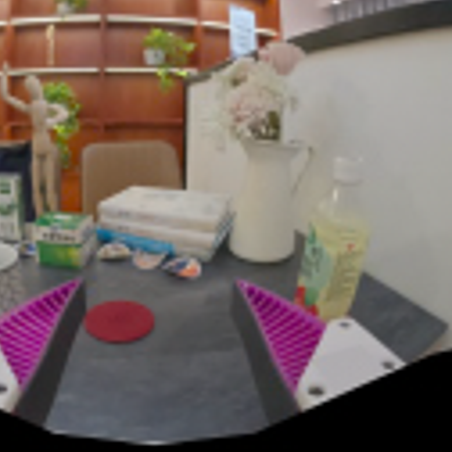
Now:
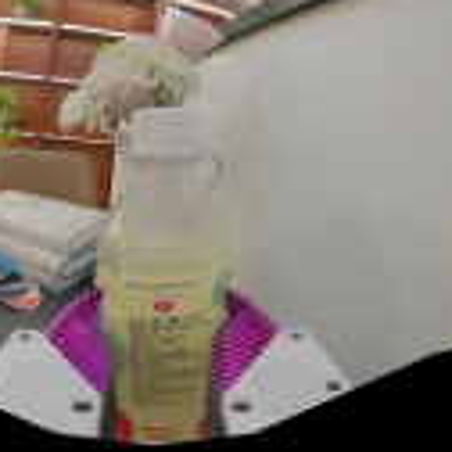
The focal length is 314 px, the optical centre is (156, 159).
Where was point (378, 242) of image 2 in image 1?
[420, 203]
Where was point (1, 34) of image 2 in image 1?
[49, 32]
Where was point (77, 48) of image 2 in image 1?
[125, 37]
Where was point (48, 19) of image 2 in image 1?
[93, 13]
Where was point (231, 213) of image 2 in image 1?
[319, 187]
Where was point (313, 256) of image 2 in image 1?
[382, 214]
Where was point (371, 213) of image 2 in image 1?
[416, 185]
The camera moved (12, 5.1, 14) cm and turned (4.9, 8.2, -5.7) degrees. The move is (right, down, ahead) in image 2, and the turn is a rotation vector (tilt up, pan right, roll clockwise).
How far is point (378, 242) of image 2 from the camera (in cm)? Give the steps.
Match in image 1: (420, 203)
Lens distortion: too large to triangulate
Estimated depth ≈ 20.4 cm
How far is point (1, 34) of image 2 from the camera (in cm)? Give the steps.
Match in image 1: (49, 32)
Lens distortion: too large to triangulate
Estimated depth ≈ 214.6 cm
